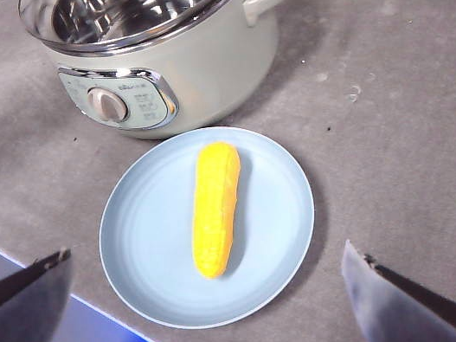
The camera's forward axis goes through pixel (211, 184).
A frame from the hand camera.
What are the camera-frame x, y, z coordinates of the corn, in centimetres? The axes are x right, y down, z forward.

0.5, -1.3, 36.3

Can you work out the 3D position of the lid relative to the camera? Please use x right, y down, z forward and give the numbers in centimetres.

-15.5, -19.6, 45.2

